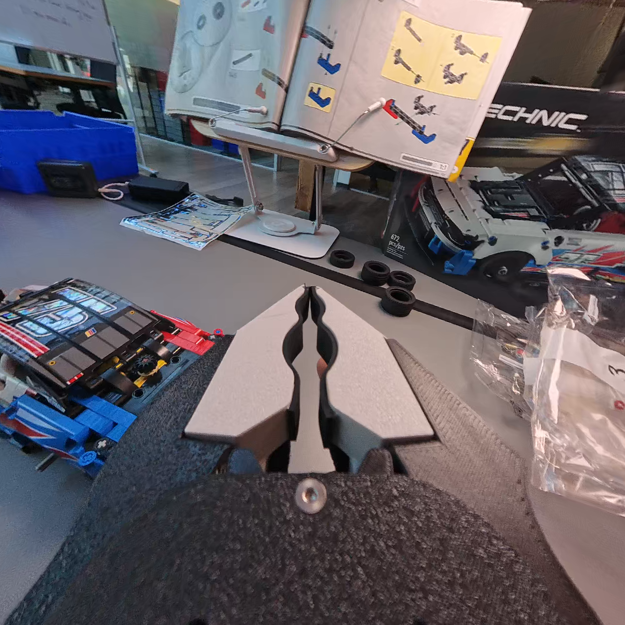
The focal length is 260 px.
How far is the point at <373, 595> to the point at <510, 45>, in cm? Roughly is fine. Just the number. 49
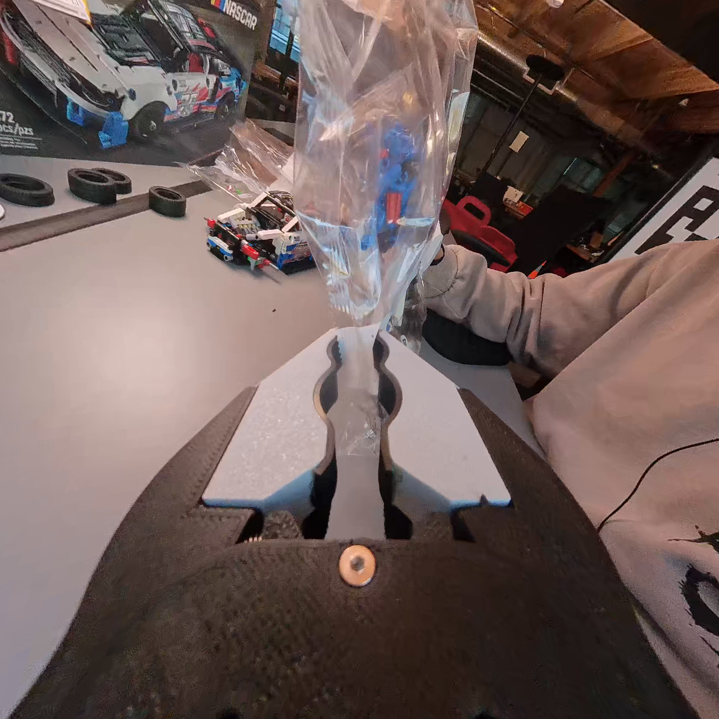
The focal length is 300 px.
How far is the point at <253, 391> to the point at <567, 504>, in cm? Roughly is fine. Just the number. 9
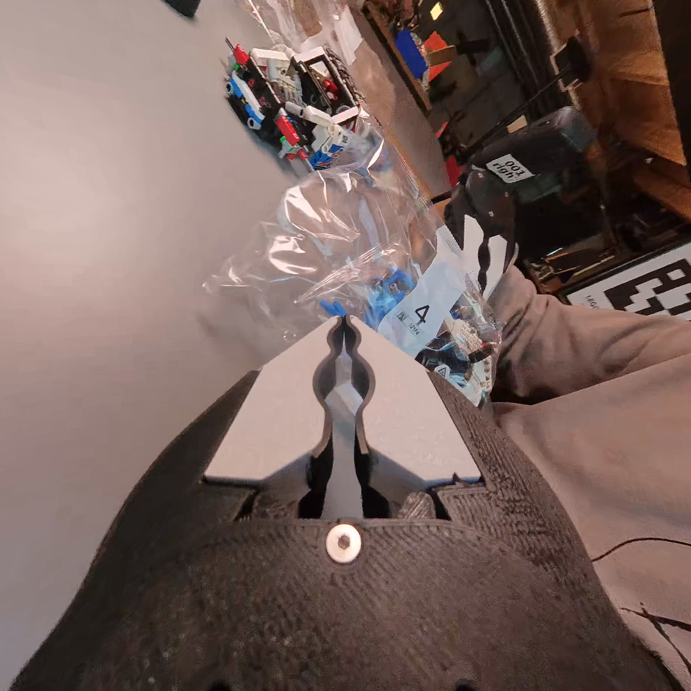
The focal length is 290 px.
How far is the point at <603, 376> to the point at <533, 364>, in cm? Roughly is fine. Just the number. 8
